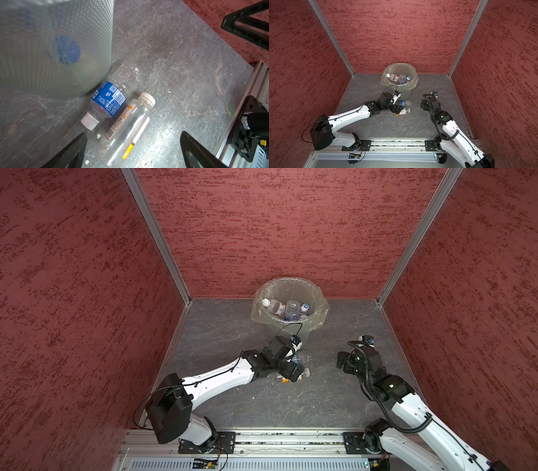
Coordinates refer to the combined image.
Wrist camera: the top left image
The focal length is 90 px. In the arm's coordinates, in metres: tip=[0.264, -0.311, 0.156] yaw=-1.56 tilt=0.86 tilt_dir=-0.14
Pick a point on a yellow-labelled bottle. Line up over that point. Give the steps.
Yellow-labelled bottle: at (126, 130)
Going straight down, the gripper lands at: (123, 131)
Error right in the image: about 0.005 m
Error up in the image: about 0.000 m
Image right, in the arm's axes = (cos(yaw), sin(yaw)) = (cos(-1.56), sin(-1.56)) = (0.011, -1.000)
Image up, in the arm's axes = (-sin(yaw), cos(yaw)) = (1.000, 0.011)
Move = error right * image right + error up * image up = 0.005 * (0.011, -1.000) + 0.000 * (1.000, 0.011) = (0.000, -0.005) m
Goal = tip + move = (0.264, -0.311) + (0.000, -0.005) = (0.264, -0.316) m
Length of the move = sqrt(0.000^2 + (-0.005)^2) = 0.005 m
Lined up before the move (within 0.02 m)? 0.005 < 0.02, so yes
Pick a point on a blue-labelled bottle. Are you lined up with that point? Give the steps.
Blue-labelled bottle: at (108, 98)
Going straight down, the gripper lands at: (123, 131)
Error right in the image: about -0.032 m
Error up in the image: about 0.054 m
Image right, in the arm's axes = (cos(yaw), sin(yaw)) = (cos(-1.56), sin(-1.56)) = (0.011, -1.000)
Image up, in the arm's axes = (-sin(yaw), cos(yaw)) = (1.000, 0.011)
Move = error right * image right + error up * image up = -0.032 * (0.011, -1.000) + 0.054 * (1.000, 0.011) = (0.054, 0.033) m
Goal = tip + move = (0.264, -0.311) + (0.054, 0.033) = (0.318, -0.278) m
Length of the move = sqrt(0.054^2 + 0.033^2) = 0.063 m
Lined up (within 0.02 m)? 0.063 >= 0.02, so no
